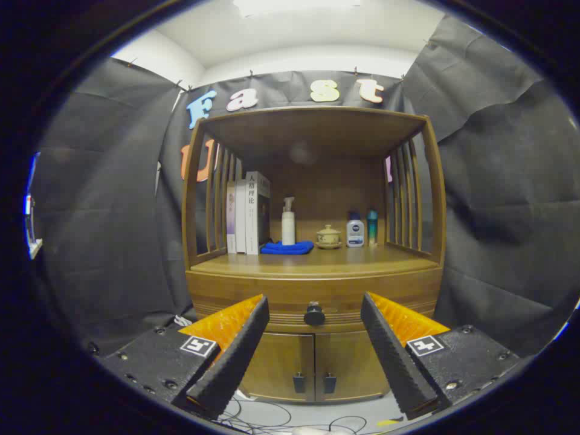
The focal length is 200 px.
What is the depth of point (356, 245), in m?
0.65
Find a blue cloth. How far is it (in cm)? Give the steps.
Pixel: (272, 248)
Opposite edges: (262, 248), (312, 248)
Size in pixels = 312 − 262 = 50 px
Physical size ≈ 14.7 cm
Distance = focal length × physical size ÷ size in pixels = 200 × 14.7 ÷ 50 = 58.8 cm
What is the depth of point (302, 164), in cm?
69.8
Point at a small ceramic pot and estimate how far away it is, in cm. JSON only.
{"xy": [328, 236], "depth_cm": 61.9}
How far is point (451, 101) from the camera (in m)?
0.65
